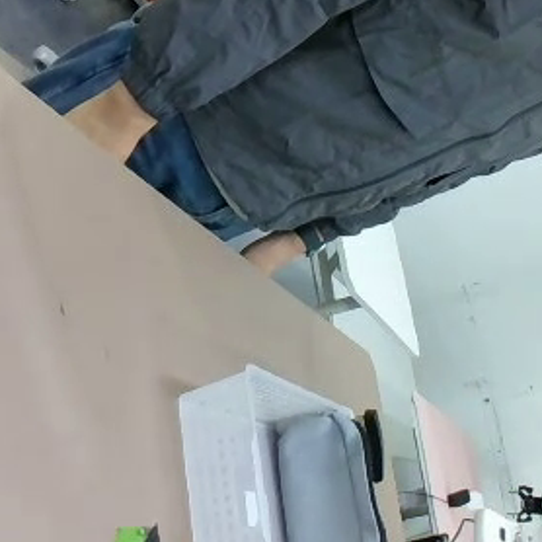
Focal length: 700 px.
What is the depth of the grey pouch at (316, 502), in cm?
73.0
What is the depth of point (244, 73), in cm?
62.1
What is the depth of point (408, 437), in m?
2.36
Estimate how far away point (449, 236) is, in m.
3.62
